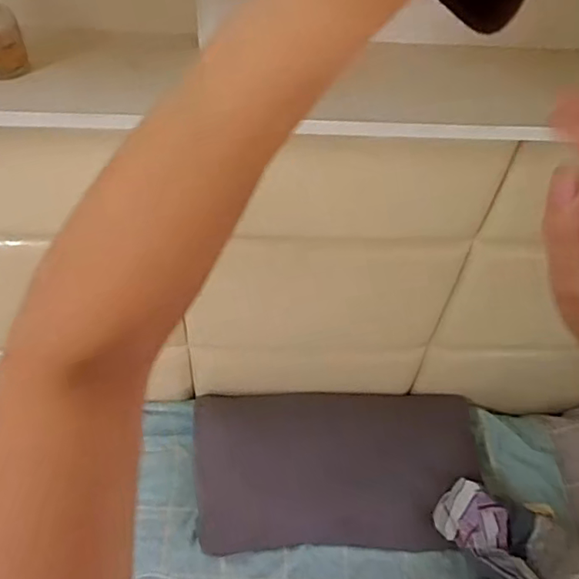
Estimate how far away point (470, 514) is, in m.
1.262
